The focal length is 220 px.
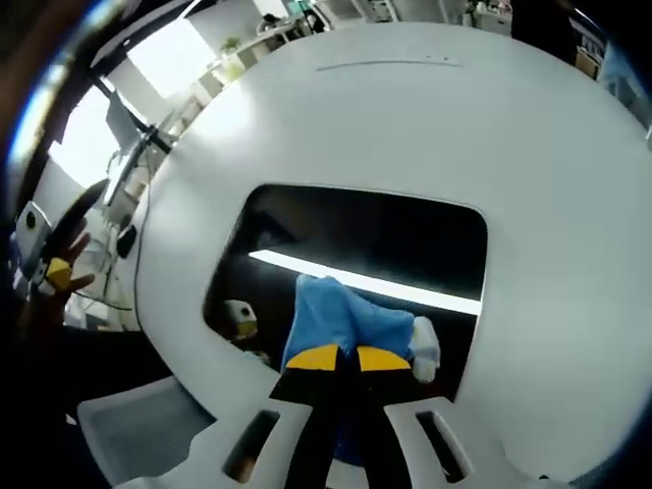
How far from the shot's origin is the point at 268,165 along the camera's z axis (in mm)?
240

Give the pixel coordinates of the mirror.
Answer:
(357, 275)

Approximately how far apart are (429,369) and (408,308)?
4.3cm

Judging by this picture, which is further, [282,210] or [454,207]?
[282,210]

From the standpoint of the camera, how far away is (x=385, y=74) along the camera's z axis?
10.23 inches

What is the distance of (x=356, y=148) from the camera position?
20.6 cm

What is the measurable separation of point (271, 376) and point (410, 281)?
5.09 inches

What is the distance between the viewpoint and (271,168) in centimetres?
23.5

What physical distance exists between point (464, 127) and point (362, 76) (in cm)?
20.9

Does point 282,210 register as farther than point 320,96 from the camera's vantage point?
No

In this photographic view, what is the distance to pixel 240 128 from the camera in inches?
12.54

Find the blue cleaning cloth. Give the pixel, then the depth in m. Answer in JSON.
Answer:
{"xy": [341, 321], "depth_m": 0.113}

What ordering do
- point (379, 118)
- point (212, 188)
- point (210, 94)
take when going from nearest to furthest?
1. point (379, 118)
2. point (212, 188)
3. point (210, 94)

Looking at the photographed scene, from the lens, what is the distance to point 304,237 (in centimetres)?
17.6

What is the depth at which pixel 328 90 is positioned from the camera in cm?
28.1

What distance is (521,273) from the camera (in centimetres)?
11.6

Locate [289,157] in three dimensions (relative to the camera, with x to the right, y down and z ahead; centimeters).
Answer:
(-5.6, -10.8, 23.3)

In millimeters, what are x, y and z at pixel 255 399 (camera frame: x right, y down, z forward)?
(-69, 128, 140)

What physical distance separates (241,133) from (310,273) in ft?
0.980
